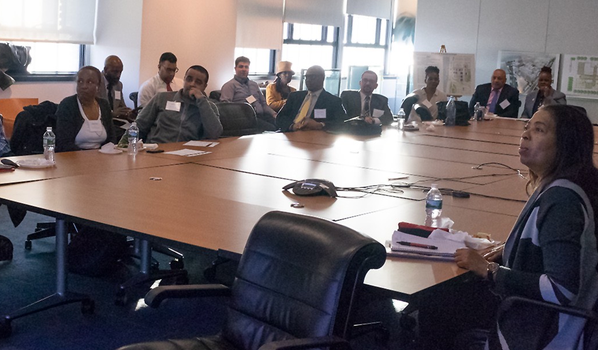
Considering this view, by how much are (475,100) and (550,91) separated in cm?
136

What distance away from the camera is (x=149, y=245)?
13.8ft

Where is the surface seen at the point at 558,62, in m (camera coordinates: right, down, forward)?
(4.20, -1.83, 13.32)

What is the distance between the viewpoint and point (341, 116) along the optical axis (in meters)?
7.35

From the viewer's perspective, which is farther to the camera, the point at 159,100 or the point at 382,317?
the point at 159,100

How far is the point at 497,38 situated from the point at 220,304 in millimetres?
10629

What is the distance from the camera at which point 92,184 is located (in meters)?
3.81

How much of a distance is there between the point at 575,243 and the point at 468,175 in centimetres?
253

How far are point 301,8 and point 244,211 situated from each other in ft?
27.2

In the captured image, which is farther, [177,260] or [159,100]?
[159,100]

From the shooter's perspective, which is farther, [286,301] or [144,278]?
[144,278]

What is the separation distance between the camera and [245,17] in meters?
10.3

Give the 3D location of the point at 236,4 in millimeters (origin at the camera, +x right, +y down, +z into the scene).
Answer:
(-759, -2058, 9750)

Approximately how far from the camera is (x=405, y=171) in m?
4.89

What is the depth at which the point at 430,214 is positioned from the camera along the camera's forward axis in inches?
132

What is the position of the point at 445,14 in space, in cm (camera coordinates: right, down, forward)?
(254, -279, 1414)

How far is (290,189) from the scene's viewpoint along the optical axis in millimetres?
3928

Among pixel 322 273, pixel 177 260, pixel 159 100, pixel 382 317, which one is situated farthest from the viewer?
pixel 159 100

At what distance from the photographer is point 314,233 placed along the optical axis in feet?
7.54

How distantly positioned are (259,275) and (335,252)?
31 cm

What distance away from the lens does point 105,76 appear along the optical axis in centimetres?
826

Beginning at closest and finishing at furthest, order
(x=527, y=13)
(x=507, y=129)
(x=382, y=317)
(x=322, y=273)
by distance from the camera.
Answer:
(x=322, y=273) < (x=382, y=317) < (x=507, y=129) < (x=527, y=13)

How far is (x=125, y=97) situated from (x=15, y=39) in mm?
1308
